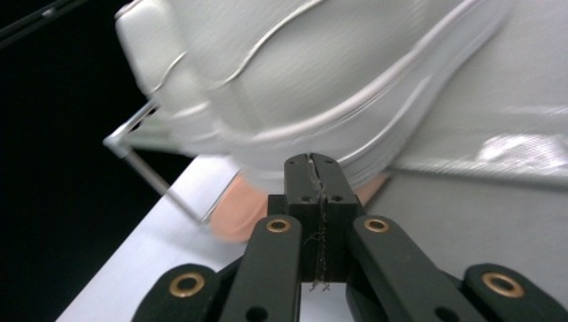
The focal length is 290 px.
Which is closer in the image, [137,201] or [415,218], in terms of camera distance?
[415,218]

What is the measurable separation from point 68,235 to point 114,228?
5.74 inches

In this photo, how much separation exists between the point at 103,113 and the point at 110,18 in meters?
0.332

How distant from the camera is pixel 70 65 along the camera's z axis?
0.938m

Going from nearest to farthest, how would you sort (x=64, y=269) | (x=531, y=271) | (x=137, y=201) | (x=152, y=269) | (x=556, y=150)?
(x=556, y=150)
(x=531, y=271)
(x=152, y=269)
(x=64, y=269)
(x=137, y=201)

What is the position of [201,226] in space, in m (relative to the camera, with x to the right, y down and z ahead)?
(-0.122, 0.097, 0.439)

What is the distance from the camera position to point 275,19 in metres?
0.095

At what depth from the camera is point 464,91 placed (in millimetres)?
146

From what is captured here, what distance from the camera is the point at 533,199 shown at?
26.7 cm

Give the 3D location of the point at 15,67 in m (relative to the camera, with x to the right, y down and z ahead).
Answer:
(-0.777, -0.273, 0.841)

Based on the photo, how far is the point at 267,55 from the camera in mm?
101

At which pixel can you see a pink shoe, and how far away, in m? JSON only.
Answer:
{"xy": [235, 212], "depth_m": 0.382}

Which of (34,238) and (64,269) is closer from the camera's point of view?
(34,238)

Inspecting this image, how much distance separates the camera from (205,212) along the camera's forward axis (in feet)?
1.554

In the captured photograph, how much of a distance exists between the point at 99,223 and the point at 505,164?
4.103 feet

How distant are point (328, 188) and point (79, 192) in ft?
3.872

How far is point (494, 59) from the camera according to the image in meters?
0.153

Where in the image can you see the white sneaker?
(302,74)

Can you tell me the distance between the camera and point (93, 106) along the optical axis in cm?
100.8
